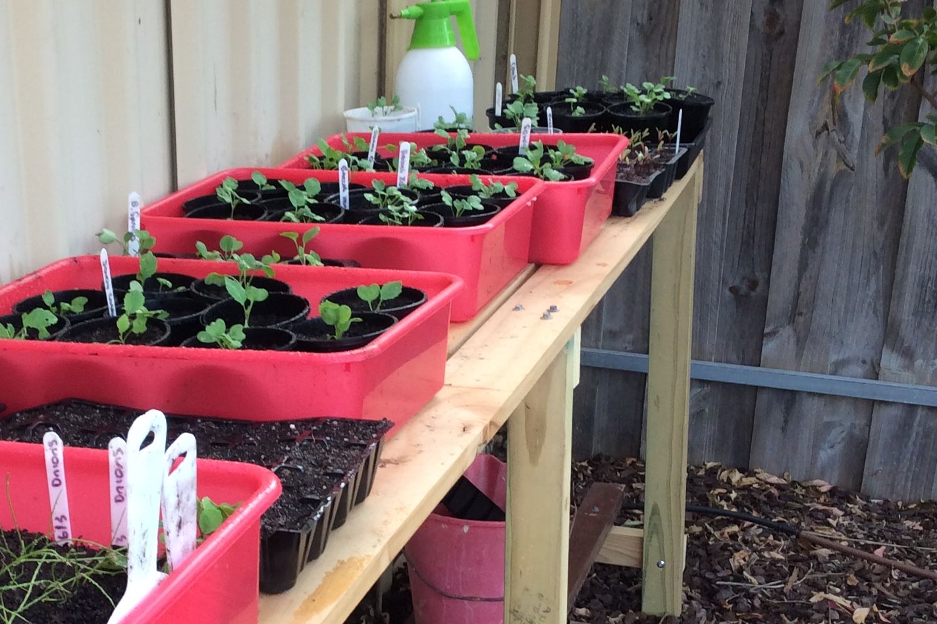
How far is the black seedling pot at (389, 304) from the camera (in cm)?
145.3
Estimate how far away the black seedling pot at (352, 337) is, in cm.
136.6
